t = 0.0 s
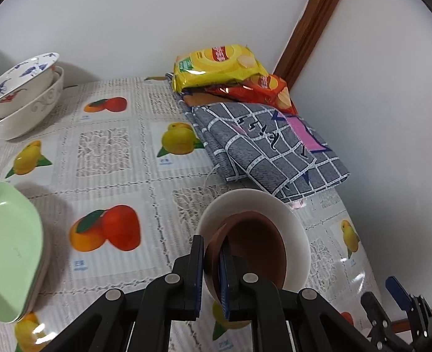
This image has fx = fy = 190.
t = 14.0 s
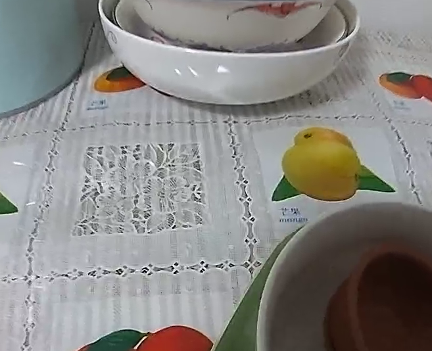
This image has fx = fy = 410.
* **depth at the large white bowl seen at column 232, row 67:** 23.6 centimetres.
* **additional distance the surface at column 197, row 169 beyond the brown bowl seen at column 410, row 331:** 11.7 centimetres.
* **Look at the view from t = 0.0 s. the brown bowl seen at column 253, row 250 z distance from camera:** 12.9 centimetres.
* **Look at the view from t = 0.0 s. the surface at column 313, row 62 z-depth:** 44.5 centimetres.
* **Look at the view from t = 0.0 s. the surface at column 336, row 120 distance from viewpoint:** 43.0 centimetres.
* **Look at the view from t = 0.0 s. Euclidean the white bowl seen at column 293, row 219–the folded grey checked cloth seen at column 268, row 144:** 14.5 centimetres.
